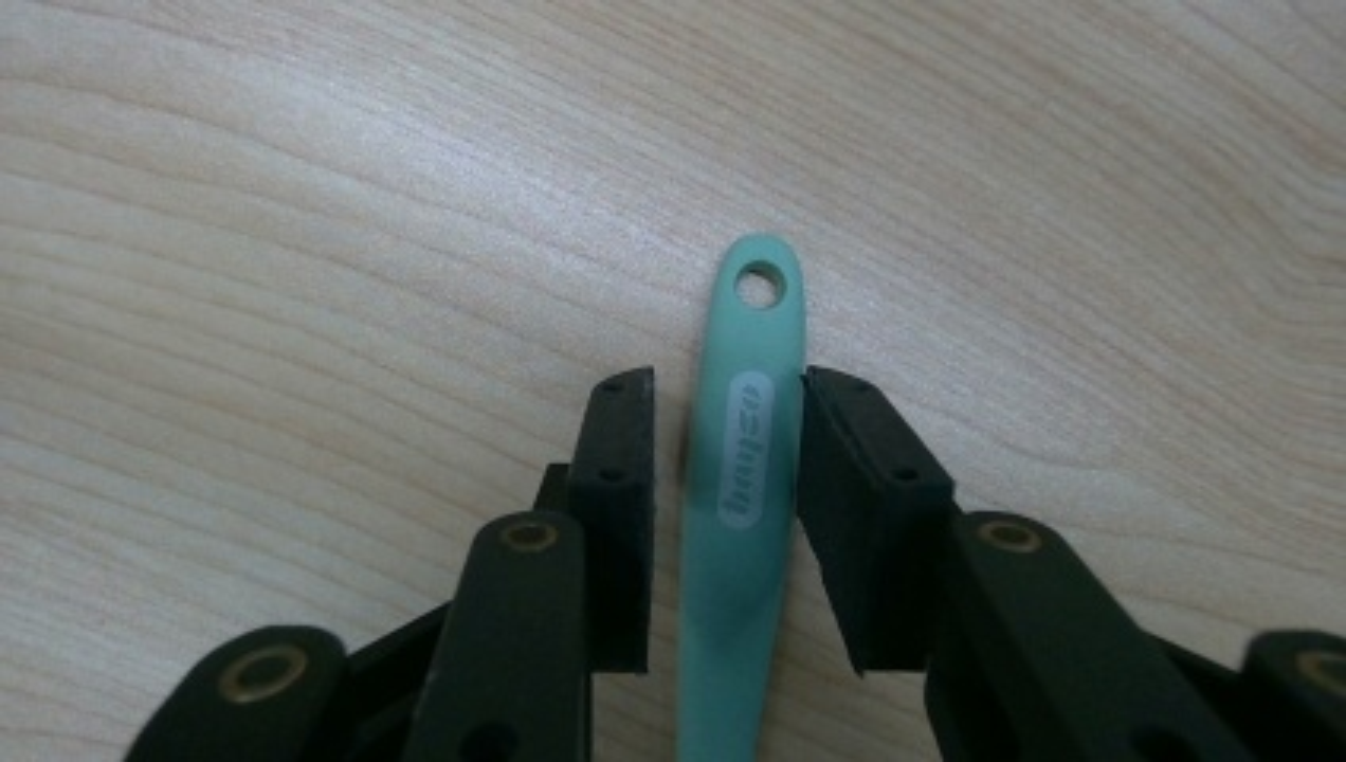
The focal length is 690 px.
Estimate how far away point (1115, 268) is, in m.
0.118
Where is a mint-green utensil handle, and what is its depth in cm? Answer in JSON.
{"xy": [744, 474], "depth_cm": 9.4}
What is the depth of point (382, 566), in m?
0.118
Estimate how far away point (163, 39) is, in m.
0.119
